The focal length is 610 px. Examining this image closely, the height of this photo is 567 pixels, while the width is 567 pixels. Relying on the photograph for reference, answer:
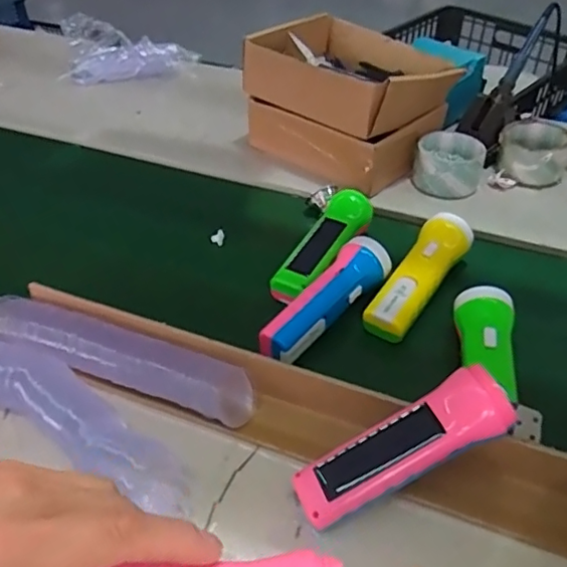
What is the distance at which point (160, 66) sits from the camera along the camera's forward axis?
1.040 metres

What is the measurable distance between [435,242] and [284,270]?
0.524 ft

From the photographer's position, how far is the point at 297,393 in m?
0.493

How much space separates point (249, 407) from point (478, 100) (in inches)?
23.02

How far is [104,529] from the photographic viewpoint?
206 millimetres

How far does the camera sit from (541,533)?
0.431 metres

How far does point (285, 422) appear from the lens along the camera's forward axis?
1.625 feet

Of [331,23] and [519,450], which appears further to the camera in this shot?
[331,23]

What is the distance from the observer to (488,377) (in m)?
0.422

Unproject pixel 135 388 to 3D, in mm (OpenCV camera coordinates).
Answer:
(-125, 88, 514)

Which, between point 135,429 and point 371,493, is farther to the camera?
point 135,429

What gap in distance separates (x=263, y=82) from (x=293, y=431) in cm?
47.8

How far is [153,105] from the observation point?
0.975 metres

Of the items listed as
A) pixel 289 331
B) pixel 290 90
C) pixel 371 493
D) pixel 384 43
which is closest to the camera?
pixel 371 493

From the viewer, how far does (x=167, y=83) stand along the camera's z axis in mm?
1031

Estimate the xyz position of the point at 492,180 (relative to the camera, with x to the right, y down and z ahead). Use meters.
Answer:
(0.271, -0.134, 0.792)

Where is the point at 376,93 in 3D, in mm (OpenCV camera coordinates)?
(104, -212, 682)

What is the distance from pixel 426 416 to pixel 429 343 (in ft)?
0.600

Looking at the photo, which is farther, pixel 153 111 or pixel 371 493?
pixel 153 111

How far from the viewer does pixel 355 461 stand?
0.432m

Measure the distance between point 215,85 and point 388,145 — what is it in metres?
0.406

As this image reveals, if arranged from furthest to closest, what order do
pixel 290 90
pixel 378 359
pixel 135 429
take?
pixel 290 90, pixel 378 359, pixel 135 429

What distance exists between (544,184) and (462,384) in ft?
1.488
